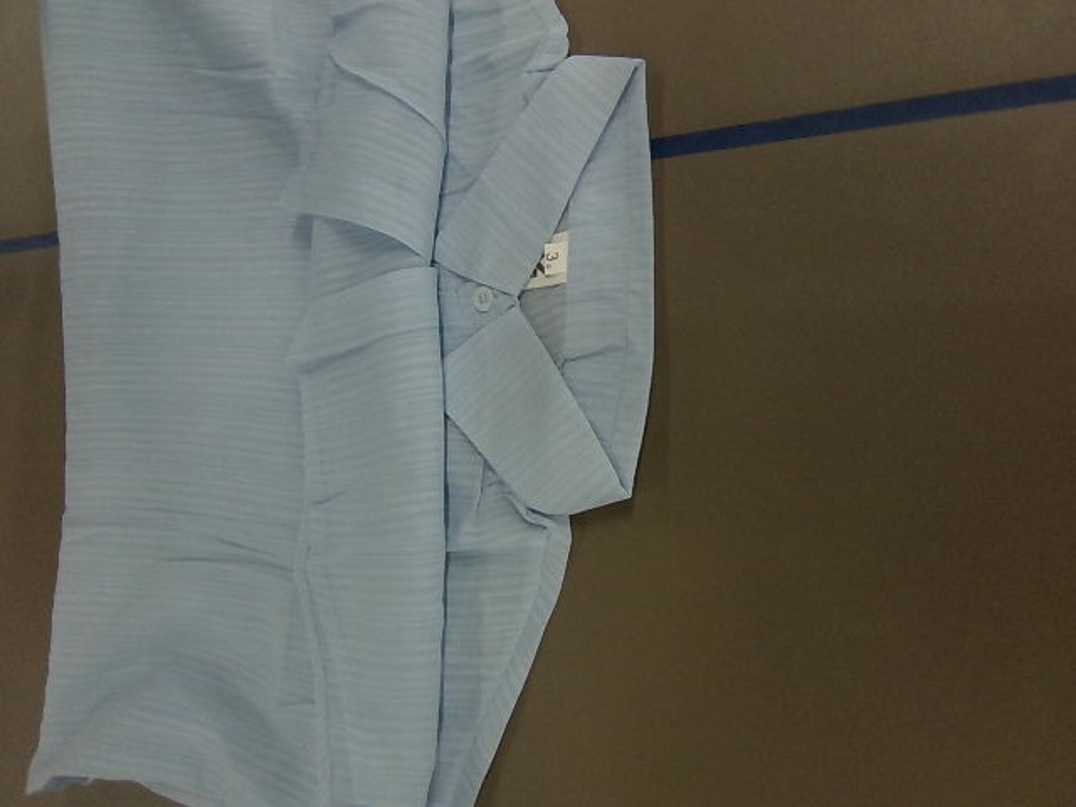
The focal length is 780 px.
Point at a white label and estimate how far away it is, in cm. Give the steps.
Location: (550, 273)
Opposite edges: (544, 286), (567, 237)
Size in pixels = √((567 − 544)² + (286 − 237)²) = 54 px
Physical size ≈ 2.5 cm
Distance from the camera = focal length × physical size / size in pixels = 780 × 2.5 / 54 = 36.1 cm
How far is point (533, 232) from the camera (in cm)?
36.9
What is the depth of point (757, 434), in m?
0.318
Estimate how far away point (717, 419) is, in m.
0.325
